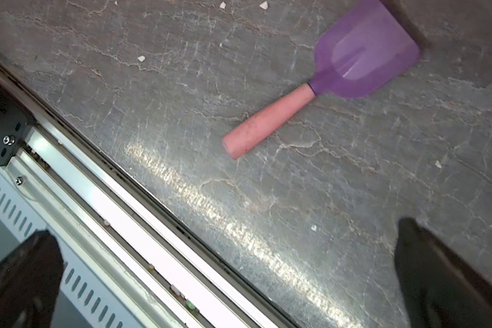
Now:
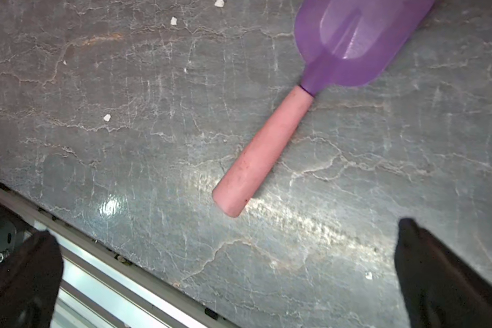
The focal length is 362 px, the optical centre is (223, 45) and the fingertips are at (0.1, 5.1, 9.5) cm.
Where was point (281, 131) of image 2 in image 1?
[286, 110]
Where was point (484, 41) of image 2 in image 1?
[436, 97]
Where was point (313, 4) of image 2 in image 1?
[335, 32]
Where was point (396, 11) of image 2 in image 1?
[388, 58]
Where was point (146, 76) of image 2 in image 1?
[186, 38]
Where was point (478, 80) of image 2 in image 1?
[425, 120]
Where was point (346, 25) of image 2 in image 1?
[352, 55]
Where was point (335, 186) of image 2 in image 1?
[309, 161]
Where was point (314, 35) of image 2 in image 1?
[328, 53]
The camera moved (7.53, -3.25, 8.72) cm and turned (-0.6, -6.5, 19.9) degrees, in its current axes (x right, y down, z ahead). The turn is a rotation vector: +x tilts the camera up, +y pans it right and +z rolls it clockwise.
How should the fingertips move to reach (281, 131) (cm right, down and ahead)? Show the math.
Match in image 1: (286, 110)
Lens distortion: small
Without the rotation = (286, 110) rotated by (0.6, 6.5, -19.9) degrees = (347, 75)
Shift in x = 347 - 281 = 66 px
Pixels from centre = 347 - 223 = 124 px
Depth = (focal length * move right - pixels from centre * move ahead) / shift = (362 * 7.53 - 124 * 8.72) / 66 = (2725.86 - 1081.28) / 66 = 1644.58 / 66 = 24.9 cm
Right of the camera ~ 4.0 cm
Down from the camera ~ 5.5 cm
From the fingertips = (right, down, depth) - fingertips = (4.0, 5.5, 24.9) - (0.1, 5.1, 9.5) = (3.9, 0.4, 15.4) cm
Is that point where the fingertips would close? no
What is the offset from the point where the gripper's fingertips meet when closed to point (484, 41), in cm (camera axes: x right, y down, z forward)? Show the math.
Match in image 1: (436, 97)
Lens distortion: small, but non-square pixels can throw off triangulation
Depth ~ 22.4 cm
Right of the camera = (x - centre x) * depth / focal length = (484 - 223) * 22.4 / 362 = 16.2 cm
Down from the camera = (y - centre y) * depth / focal length = (41 - 45) * 22.4 / 362 = -0.2 cm
From the fingertips = (right, down, depth) - fingertips = (16.2, -0.2, 22.4) - (0.1, 5.1, 9.5) = (16.1, -5.3, 12.9) cm
Is that point where the fingertips would close? no
